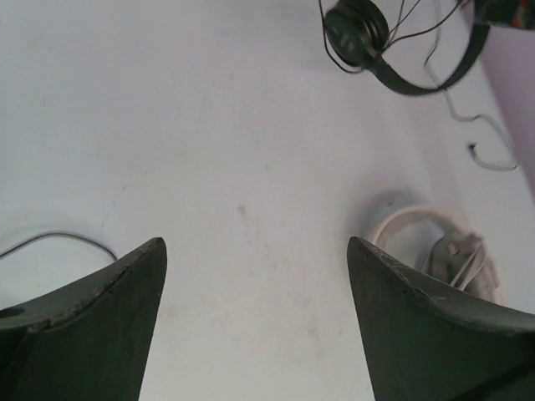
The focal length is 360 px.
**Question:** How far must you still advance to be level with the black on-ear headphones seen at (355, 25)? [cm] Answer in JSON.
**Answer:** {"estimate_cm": 26.9}

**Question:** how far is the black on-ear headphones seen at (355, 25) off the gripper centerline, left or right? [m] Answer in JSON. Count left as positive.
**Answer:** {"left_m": -0.093}

